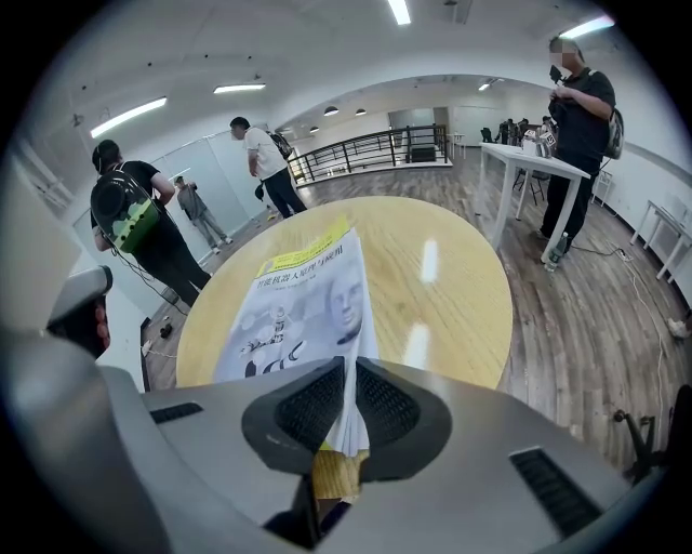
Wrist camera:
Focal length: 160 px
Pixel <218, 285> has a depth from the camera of 1.0 feet.
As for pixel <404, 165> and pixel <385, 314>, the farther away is pixel <404, 165>.
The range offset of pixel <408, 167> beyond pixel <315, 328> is 10.5 feet.
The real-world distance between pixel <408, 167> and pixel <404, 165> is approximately 0.6 feet.
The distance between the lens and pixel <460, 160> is 10.8 feet.
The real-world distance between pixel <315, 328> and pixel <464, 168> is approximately 14.4 feet.
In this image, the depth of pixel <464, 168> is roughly 9.0 feet.
